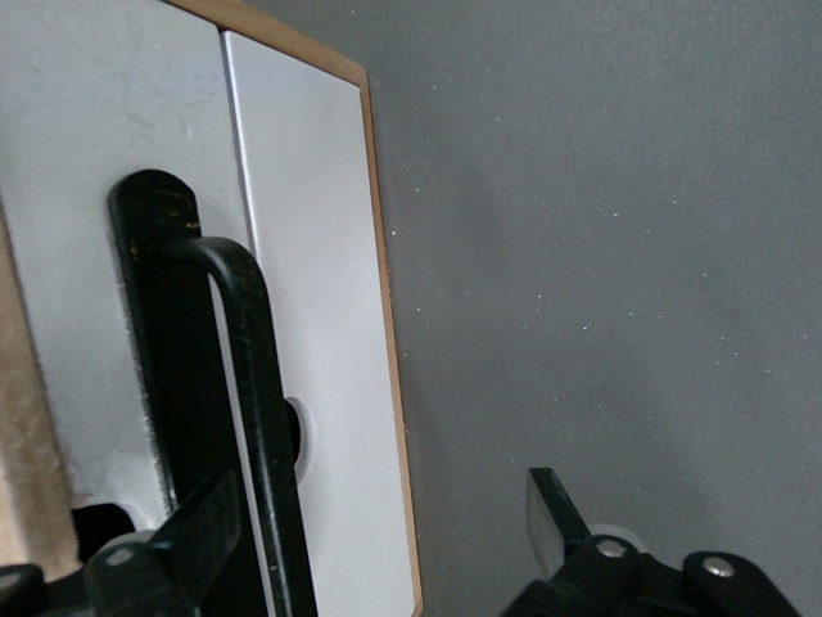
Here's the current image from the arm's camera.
Prompt: Compared with the jaws, is the black handle at column 258, row 384 on the left or the right?
(1) right (2) left
Response: 2

